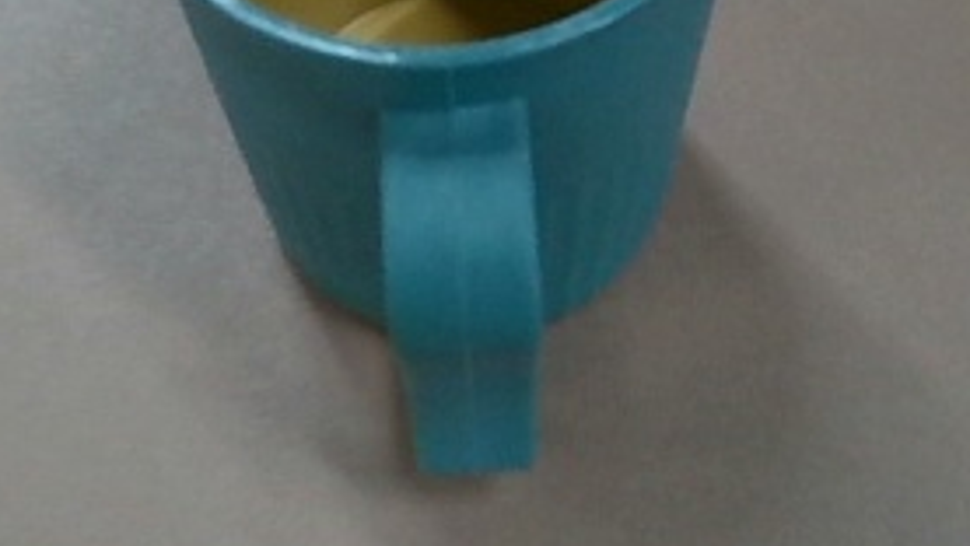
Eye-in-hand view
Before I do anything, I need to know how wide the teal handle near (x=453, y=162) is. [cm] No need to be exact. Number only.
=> 2
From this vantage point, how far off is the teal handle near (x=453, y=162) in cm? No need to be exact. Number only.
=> 16
